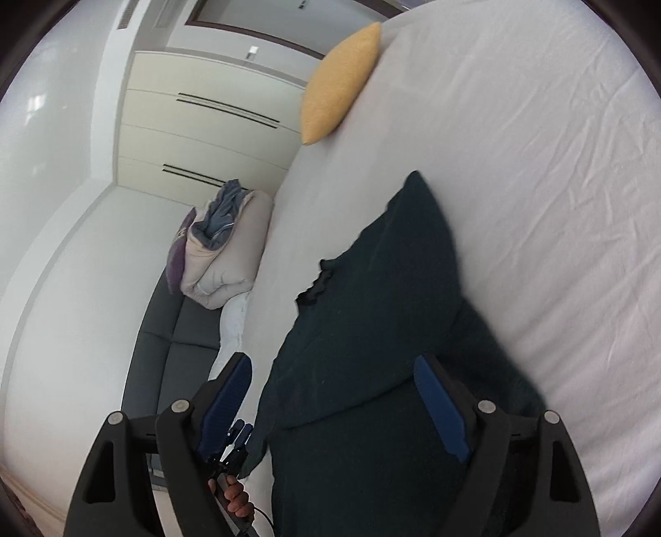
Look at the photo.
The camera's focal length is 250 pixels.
deeper object, the garment at 372,331 vs the cushion at 341,85:
the cushion
deeper object, the spot at pixel 492,287 vs the dark grey sofa at 174,347:
the dark grey sofa at 174,347
deeper object, the spot at pixel 248,187 vs the spot at pixel 125,353:
the spot at pixel 248,187
deeper object, the spot at pixel 462,340 vs the spot at pixel 216,197:
the spot at pixel 216,197
deeper object, the spot at pixel 127,336 vs the spot at pixel 391,241:
the spot at pixel 127,336
distance from the cushion at 341,85 to the garment at 372,331:
647 mm
